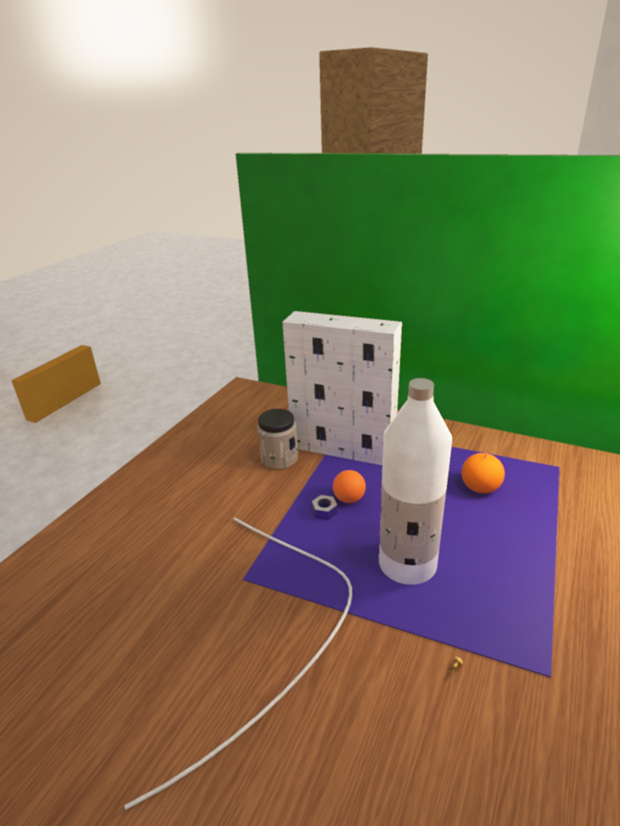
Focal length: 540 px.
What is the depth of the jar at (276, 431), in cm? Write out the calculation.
True size ≈ 11.5 cm
Endpoints: (275, 409), (280, 469)
Size in the image = √((280 - 275)² + (469 - 409)²) = 60 px
Distance from the camera = focal length × true size / size in the image = 540 × 11.5 / 60 = 103.5 cm
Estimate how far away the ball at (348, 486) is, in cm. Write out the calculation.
True size ≈ 5.6 cm
Endpoints: (337, 498), (360, 475)
Size in the image = √((360 - 337)² + (498 - 475)²) = 33 px
Distance from the camera = focal length × true size / size in the image = 540 × 5.6 / 33 = 91.6 cm
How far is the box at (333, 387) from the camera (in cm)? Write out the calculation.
True size ≈ 20.7 cm
Endpoints: (287, 385), (397, 391)
Size in the image = √((397 - 287)² + (391 - 385)²) = 110 px
Distance from the camera = focal length × true size / size in the image = 540 × 20.7 / 110 = 101.6 cm
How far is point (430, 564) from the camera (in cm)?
77.8
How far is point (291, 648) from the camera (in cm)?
70.9
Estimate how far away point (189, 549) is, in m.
0.869
